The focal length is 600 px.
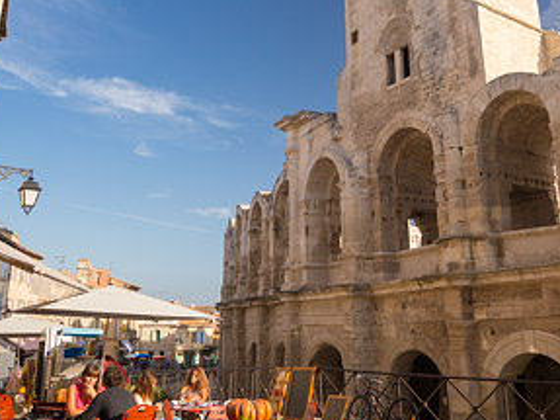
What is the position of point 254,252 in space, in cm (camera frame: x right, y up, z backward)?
(-91, -167, -2512)

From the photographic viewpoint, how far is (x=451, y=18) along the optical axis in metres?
15.3

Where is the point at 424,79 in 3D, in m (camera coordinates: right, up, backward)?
(4.00, 3.60, -15.82)

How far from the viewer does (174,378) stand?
107 ft

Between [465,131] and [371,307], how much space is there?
544 centimetres

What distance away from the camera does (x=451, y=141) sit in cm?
1456

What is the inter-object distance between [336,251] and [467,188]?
768 cm

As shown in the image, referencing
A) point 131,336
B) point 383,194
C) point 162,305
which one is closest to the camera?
point 162,305

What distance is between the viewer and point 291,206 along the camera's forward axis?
19.7 m

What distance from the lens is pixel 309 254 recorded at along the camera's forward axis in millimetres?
18616

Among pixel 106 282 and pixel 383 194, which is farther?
pixel 106 282

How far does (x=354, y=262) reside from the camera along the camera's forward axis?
16.8m

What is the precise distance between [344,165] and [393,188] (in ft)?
5.42

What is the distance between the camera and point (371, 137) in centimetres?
1723

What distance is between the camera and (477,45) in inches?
571

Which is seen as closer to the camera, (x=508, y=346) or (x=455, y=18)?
(x=508, y=346)

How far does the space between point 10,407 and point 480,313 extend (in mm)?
9620

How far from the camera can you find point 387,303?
16.1 metres

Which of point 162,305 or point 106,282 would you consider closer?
point 162,305

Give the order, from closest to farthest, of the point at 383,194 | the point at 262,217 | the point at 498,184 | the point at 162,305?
the point at 162,305
the point at 498,184
the point at 383,194
the point at 262,217

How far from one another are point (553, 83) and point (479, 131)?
7.00ft

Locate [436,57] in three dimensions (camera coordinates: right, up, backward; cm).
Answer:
(427, 414, -1556)

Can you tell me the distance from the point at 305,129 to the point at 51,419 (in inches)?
522
